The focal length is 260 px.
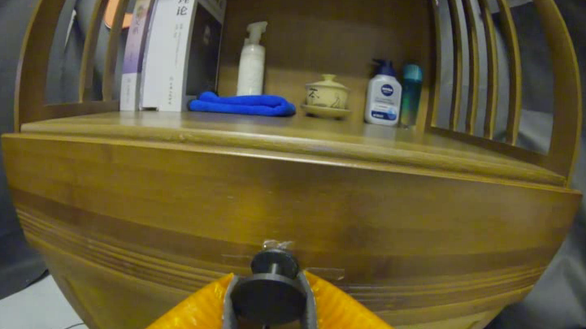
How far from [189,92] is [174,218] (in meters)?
0.263

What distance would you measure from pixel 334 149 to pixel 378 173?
0.092ft

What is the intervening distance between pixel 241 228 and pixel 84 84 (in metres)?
0.296

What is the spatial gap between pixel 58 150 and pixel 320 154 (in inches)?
7.69

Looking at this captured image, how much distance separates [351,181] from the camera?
0.137 meters

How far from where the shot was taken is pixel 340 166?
13.5 centimetres

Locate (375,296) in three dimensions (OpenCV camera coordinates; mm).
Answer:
(62, 108, 159)

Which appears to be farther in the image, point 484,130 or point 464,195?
point 484,130

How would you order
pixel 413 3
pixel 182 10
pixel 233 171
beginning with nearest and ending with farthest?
pixel 233 171
pixel 182 10
pixel 413 3

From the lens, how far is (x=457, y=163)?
0.140m

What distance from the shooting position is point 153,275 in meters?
0.159

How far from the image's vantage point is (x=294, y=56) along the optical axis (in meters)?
0.455

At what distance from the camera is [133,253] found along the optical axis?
0.507ft

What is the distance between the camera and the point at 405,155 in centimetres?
14.0

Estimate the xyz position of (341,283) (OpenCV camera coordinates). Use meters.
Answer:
(0.034, 0.089, 0.155)

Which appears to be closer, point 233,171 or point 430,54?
point 233,171

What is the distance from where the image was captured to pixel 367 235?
14.6 cm
